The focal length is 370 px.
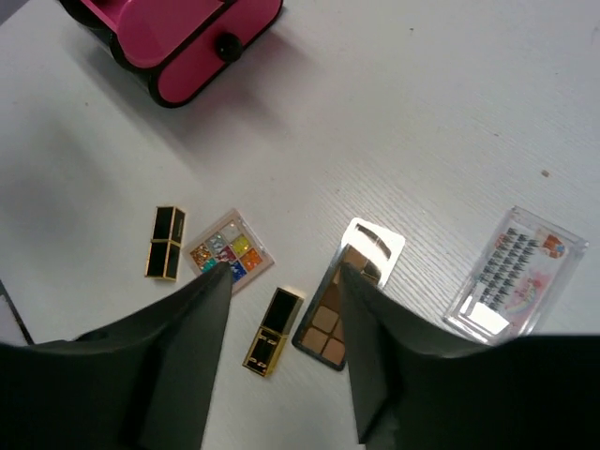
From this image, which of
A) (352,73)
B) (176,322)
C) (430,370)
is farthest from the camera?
(352,73)

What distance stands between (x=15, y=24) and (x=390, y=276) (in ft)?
2.16

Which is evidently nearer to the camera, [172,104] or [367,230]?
[367,230]

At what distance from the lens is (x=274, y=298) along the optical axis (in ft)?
1.07

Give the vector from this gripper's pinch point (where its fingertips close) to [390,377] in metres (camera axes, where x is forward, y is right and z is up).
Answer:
(-0.084, 0.023, -0.010)

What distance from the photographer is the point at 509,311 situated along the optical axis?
0.990 ft

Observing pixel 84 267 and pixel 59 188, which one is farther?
pixel 59 188

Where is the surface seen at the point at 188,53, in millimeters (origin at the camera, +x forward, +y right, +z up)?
(385, -118, 187)

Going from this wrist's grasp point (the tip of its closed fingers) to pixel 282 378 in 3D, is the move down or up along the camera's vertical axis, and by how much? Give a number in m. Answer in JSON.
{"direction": "down", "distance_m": 0.115}

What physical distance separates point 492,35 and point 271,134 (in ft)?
0.83

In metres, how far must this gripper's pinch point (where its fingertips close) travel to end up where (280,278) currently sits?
0.20

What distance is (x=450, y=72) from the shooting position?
1.228 ft

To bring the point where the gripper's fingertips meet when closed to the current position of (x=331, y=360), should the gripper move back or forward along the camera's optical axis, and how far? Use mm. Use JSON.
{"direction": "forward", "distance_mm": 167}

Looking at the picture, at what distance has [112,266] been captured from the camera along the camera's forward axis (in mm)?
395

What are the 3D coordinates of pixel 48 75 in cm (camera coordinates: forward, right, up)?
(50.4, -35.0, 21.6)

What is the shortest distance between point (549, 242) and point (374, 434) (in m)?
0.30

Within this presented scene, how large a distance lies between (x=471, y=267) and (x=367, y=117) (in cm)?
18.0

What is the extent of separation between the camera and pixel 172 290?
37.3 cm

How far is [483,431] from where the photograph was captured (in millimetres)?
40

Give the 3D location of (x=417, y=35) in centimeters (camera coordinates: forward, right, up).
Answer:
(39.5, 12.7, 21.2)

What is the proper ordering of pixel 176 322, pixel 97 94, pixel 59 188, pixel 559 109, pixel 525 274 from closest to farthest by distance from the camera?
pixel 176 322
pixel 525 274
pixel 559 109
pixel 59 188
pixel 97 94

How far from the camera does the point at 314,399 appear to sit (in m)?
0.32

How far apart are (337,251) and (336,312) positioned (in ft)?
0.18

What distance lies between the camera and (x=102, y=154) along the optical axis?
1.453ft

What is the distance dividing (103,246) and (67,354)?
0.41 m

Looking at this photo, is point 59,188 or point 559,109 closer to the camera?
point 559,109

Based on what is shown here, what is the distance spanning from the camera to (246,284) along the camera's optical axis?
14.00 inches
